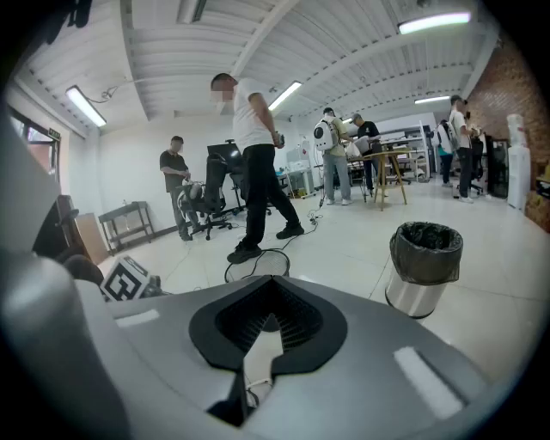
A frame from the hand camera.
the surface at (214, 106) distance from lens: 260cm.
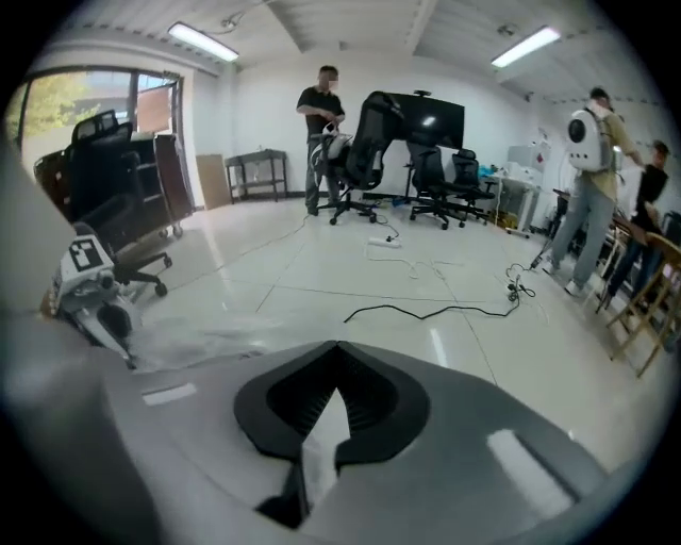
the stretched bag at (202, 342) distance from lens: 41cm.
